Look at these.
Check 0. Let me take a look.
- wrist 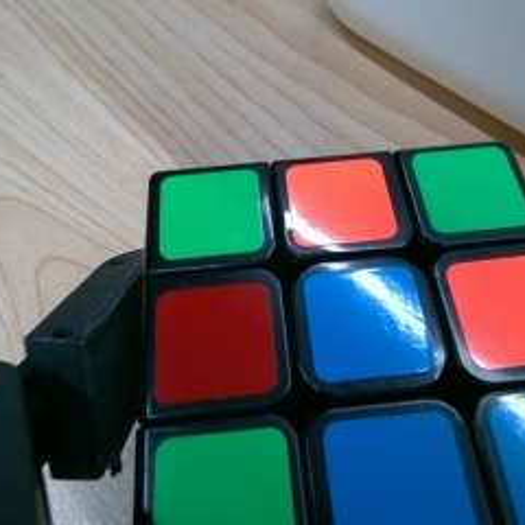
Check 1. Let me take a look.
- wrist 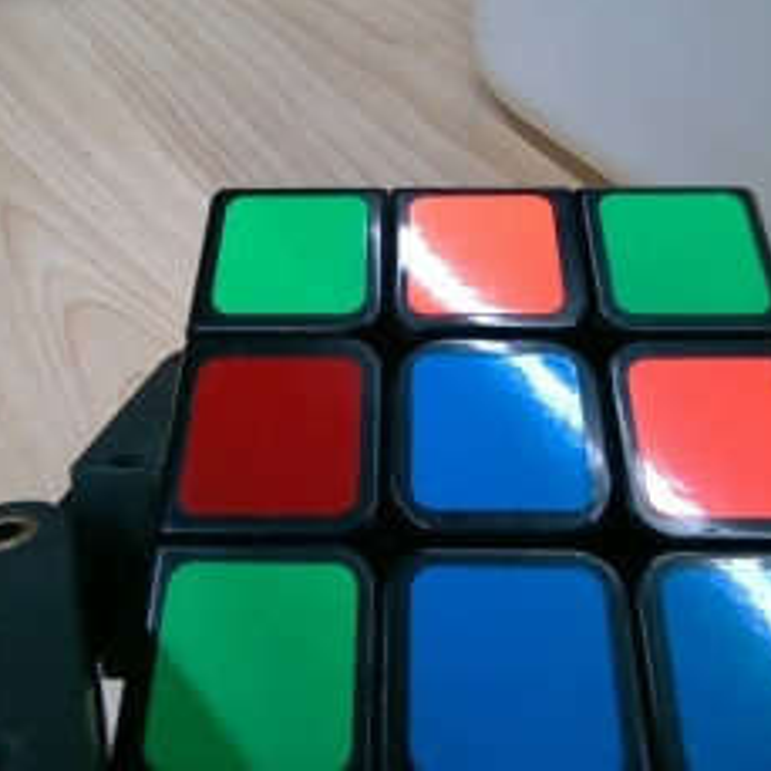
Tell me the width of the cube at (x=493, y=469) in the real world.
18 millimeters
